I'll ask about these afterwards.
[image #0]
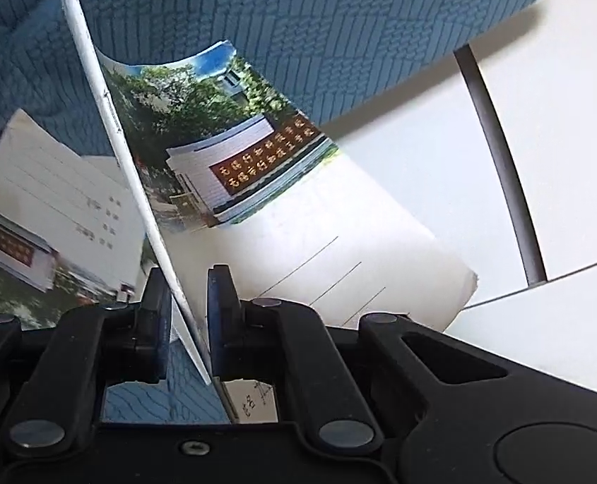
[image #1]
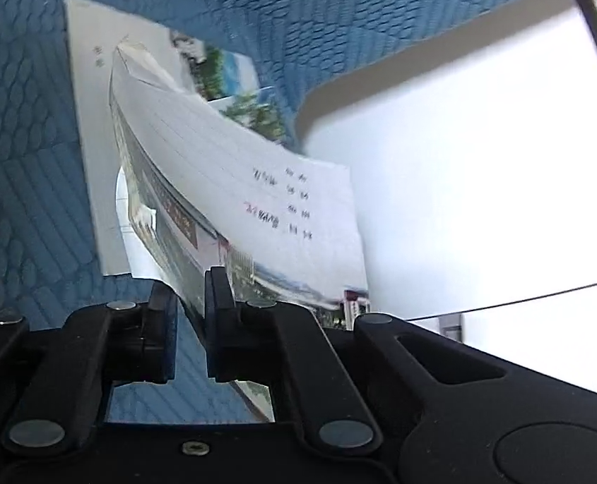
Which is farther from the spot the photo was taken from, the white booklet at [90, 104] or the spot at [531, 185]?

the spot at [531, 185]

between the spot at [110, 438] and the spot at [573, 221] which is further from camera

the spot at [573, 221]

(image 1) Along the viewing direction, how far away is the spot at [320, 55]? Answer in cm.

49 centimetres

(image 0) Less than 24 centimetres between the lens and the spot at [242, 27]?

nope

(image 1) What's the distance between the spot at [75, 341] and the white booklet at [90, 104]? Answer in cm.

24 centimetres

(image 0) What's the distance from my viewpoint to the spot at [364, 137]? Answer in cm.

73 centimetres

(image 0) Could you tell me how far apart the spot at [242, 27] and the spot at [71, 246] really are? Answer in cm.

26 centimetres

